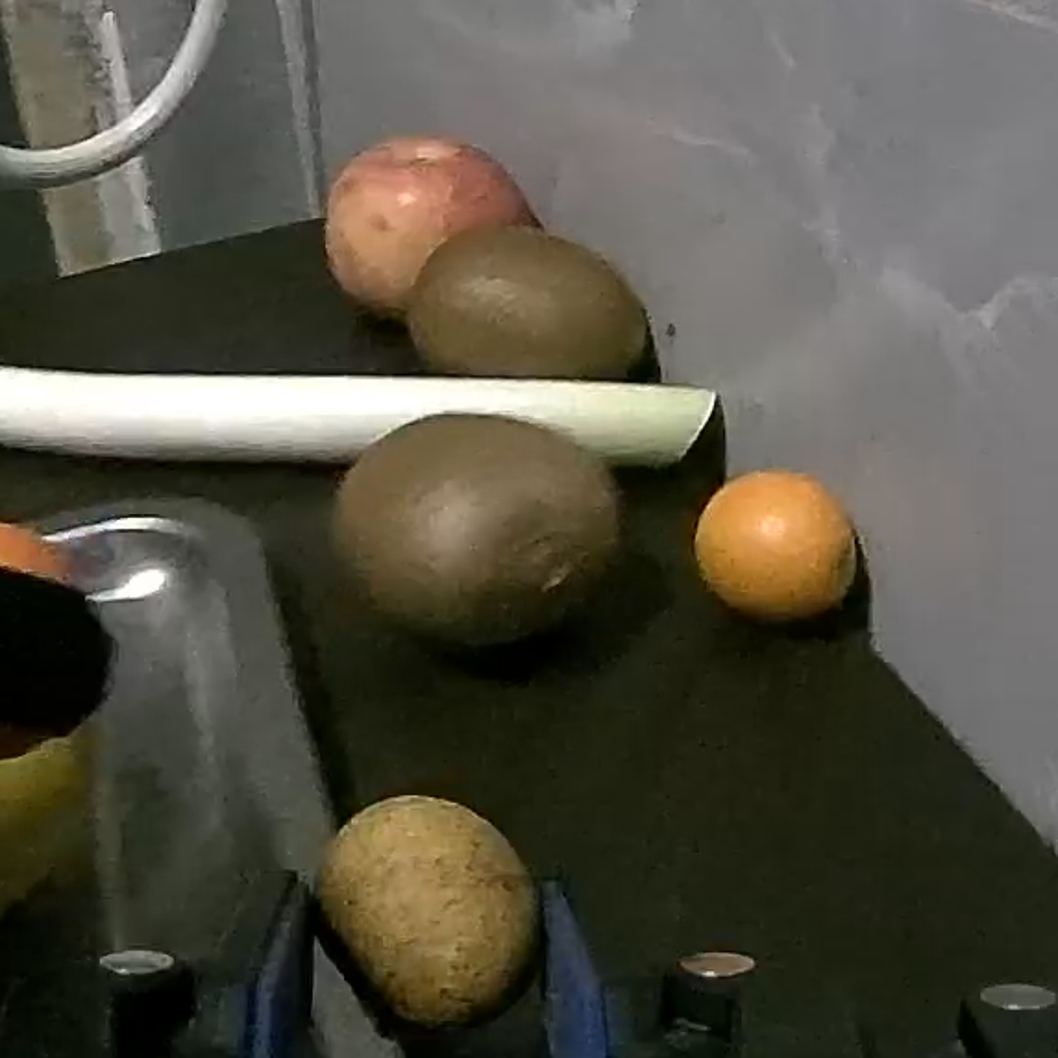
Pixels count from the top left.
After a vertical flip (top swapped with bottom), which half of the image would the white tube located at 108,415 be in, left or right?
left
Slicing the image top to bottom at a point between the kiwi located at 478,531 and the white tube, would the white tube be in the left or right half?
left
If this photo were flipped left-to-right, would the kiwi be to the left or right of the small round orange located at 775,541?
right
